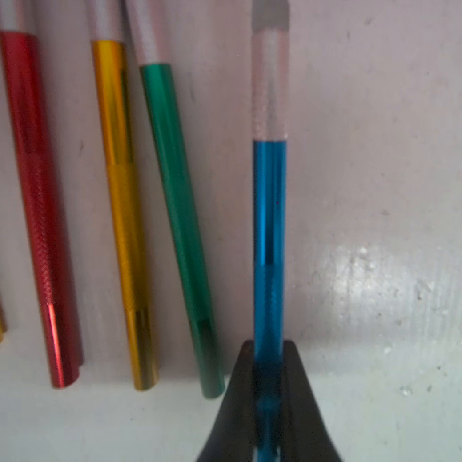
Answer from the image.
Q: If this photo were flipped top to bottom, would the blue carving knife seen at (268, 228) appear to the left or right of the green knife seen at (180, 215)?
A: right
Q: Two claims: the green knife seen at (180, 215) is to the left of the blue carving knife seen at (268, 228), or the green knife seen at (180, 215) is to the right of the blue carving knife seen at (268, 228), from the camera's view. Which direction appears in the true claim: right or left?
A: left
